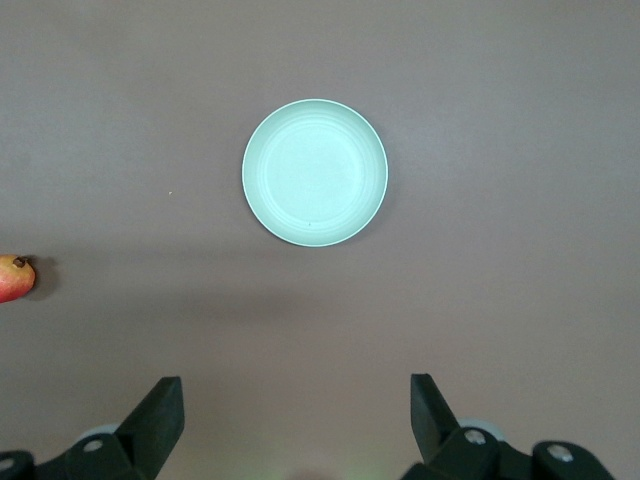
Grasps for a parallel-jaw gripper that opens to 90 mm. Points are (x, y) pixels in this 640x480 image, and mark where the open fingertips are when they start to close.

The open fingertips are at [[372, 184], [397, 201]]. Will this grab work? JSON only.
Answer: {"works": false, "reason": "finger_hits_object"}

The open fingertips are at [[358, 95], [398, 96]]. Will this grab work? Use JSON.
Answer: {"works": false, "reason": "misses"}

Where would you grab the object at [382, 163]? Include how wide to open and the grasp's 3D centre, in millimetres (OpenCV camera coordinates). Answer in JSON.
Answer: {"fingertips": [[266, 234], [282, 214]], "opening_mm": 42, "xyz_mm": [-78, -28, 626]}

